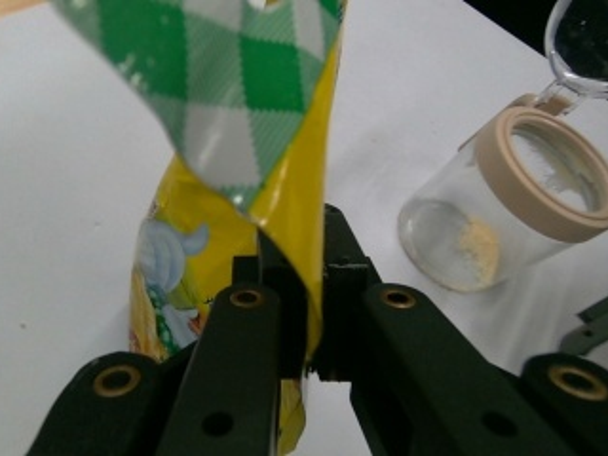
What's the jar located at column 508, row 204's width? 7.7cm
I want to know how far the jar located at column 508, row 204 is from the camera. 20.6cm
